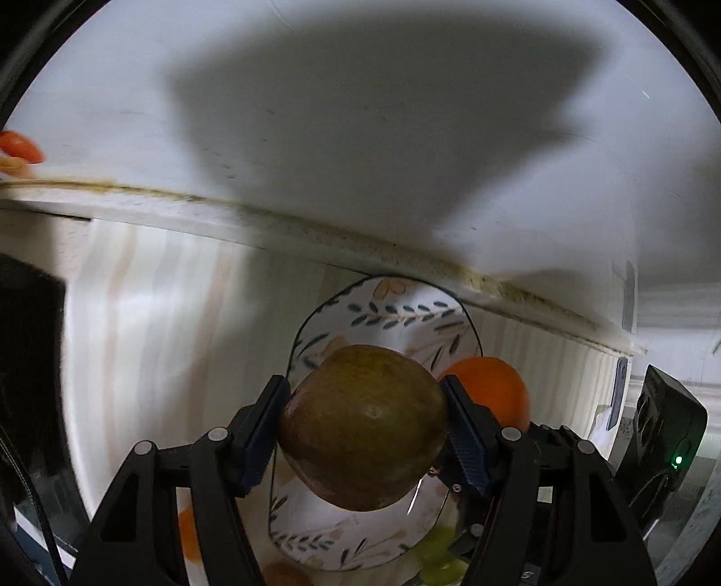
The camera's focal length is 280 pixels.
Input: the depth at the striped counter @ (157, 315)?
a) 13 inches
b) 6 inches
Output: b)
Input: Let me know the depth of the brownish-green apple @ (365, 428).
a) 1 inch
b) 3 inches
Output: b)
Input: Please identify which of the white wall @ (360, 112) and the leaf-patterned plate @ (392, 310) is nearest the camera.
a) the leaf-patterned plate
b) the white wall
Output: b)
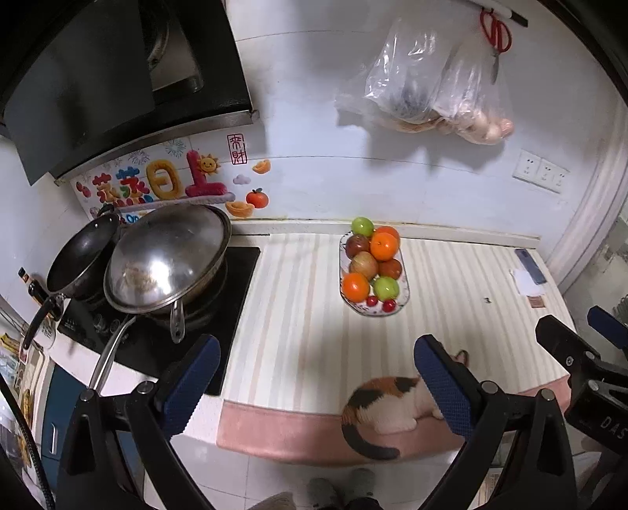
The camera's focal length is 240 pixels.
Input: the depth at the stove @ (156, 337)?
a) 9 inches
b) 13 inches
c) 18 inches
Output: c)
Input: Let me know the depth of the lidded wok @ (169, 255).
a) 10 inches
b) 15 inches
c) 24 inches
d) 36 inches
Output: b)
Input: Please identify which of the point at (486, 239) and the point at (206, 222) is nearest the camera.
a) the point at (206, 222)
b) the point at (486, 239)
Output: a)
